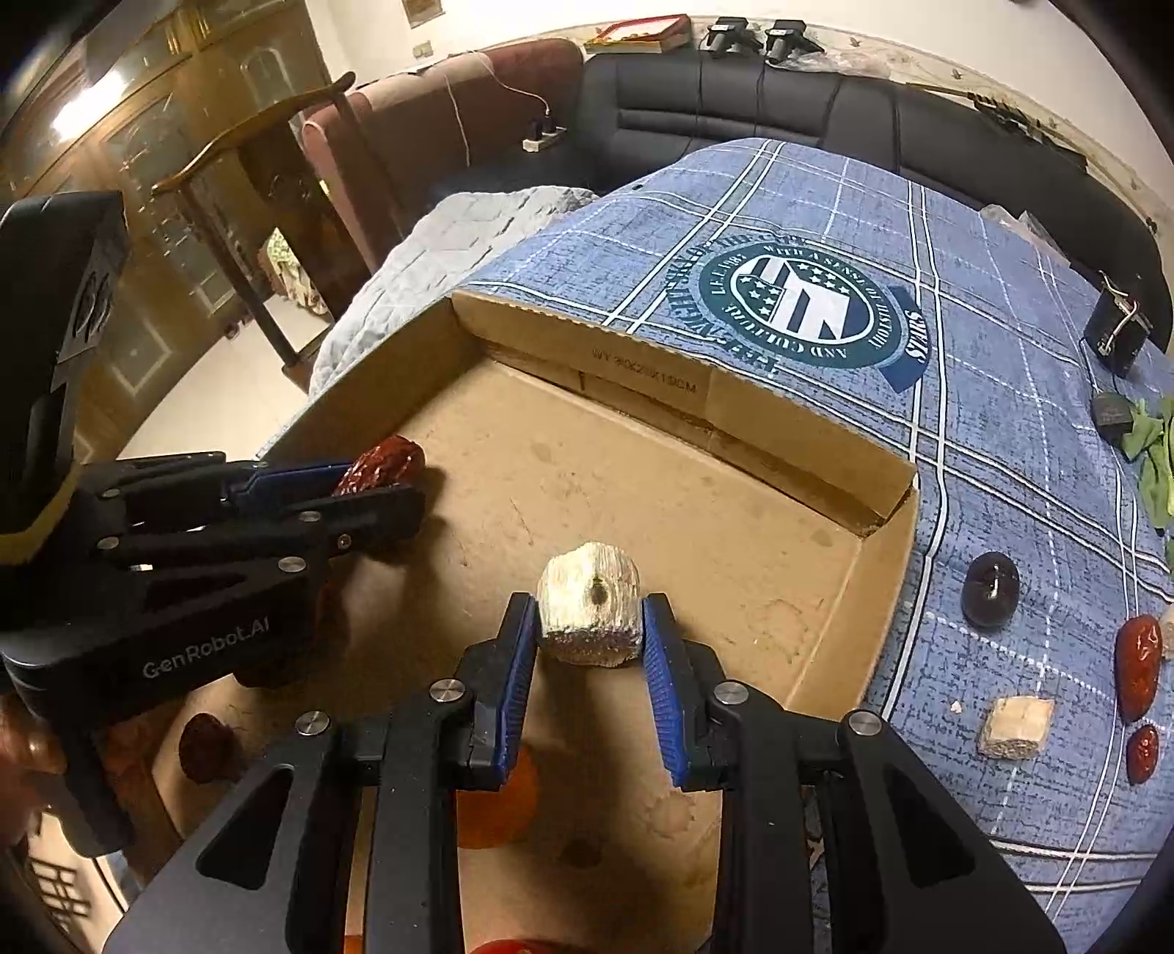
Give me the depth of the pale cut chunk. 4.1 inches
Give your best guess for how wide the pale cut chunk is. 1.0 inches
